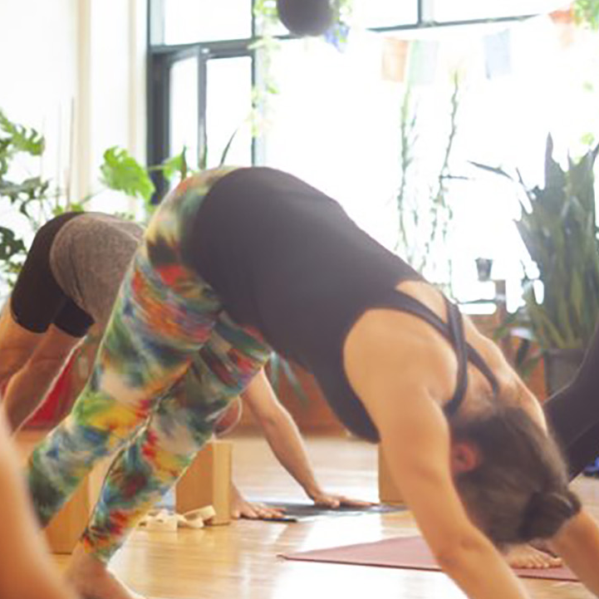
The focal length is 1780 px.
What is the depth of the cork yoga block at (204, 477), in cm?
510.9
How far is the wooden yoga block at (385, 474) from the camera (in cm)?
560.2
